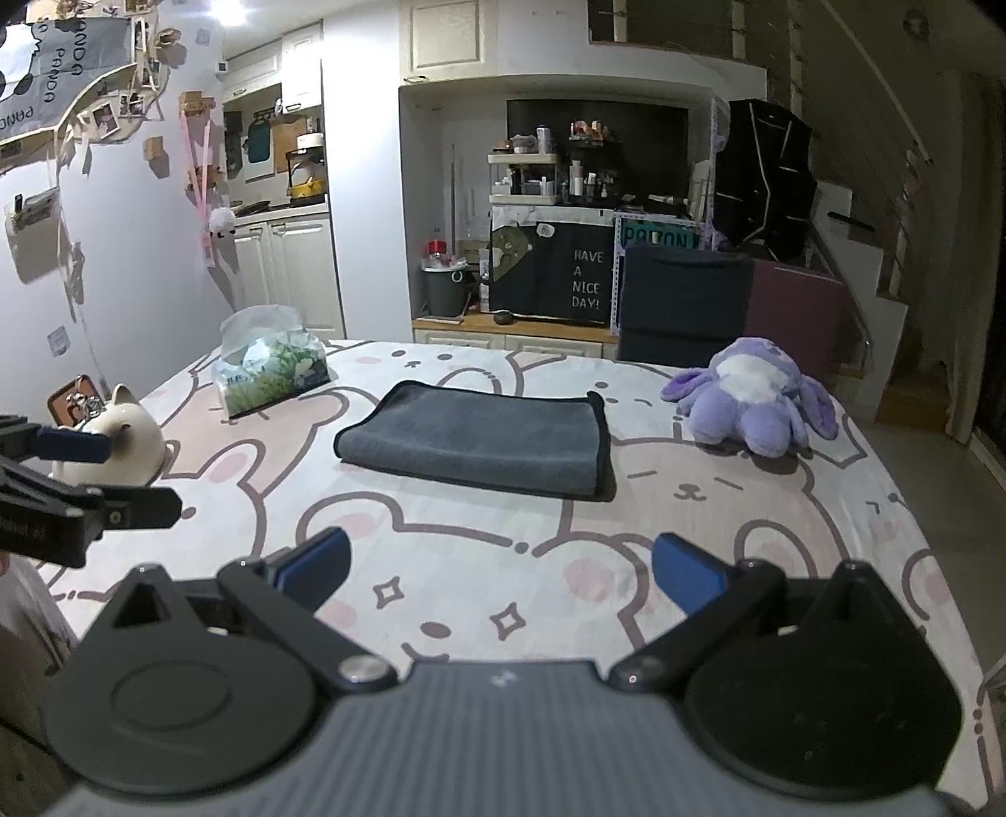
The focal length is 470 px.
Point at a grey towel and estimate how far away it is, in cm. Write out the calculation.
Pixel: (431, 432)
Edge pixels: (343, 430), (609, 446)
Span in pixels = √((609 - 343)² + (446 - 430)²) = 266 px
Real span ≈ 30.7 cm
Depth = focal length · real span / span in pixels = 470 · 30.7 / 266 = 54.2 cm
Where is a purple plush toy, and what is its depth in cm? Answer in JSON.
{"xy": [742, 398], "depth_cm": 50.4}
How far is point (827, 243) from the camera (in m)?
1.634
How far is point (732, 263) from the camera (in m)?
1.137
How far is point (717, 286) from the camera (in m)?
1.176
